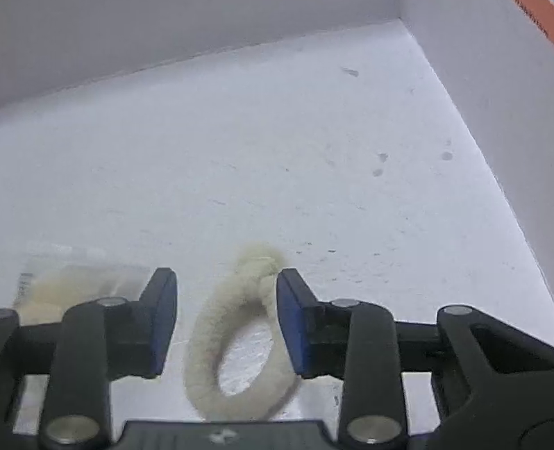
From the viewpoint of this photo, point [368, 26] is 348 mm away.
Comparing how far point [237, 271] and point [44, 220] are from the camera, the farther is point [44, 220].
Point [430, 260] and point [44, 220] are 220 mm apart.
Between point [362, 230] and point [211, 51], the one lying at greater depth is point [211, 51].
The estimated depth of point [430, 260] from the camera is 250 mm.
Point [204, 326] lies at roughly 231 mm from the camera.
